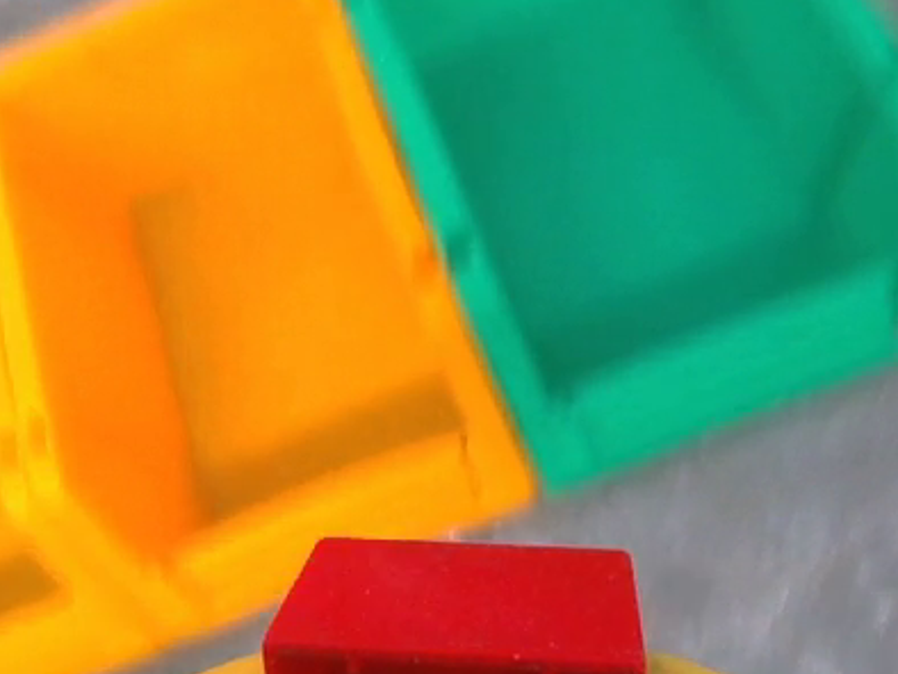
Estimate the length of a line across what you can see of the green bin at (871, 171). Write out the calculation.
True size ≈ 12.0 cm
Opposite edges: (422, 200), (882, 18)
Apparent size = √((882 − 422)² + (200 − 18)²) = 495 px
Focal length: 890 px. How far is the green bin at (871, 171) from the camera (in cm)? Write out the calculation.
Depth = focal length × true size / apparent size = 890 × 12.0 / 495 = 21.6 cm
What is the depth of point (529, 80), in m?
0.316
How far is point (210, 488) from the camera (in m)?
0.301
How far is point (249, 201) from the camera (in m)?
0.328
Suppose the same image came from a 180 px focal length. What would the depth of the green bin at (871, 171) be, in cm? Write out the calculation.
Depth = focal length × true size / apparent size = 180 × 12.0 / 495 = 4.4 cm
